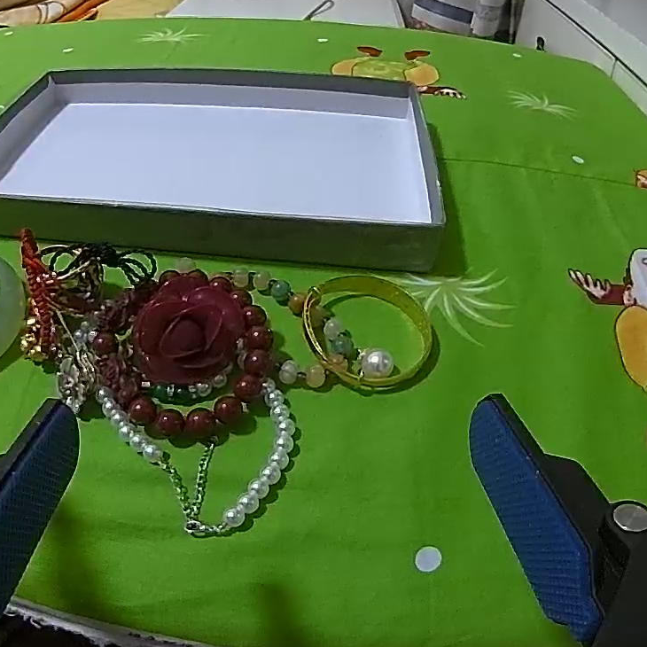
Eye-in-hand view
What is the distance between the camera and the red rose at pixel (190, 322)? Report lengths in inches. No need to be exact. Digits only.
8

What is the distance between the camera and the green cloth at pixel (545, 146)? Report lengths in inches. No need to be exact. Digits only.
15

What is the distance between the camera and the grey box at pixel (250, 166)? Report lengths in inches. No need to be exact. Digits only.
14

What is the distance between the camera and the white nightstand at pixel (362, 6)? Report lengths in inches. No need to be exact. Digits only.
46

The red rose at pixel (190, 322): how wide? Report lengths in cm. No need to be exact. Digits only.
5

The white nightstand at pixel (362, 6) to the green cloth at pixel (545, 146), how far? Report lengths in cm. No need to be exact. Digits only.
93

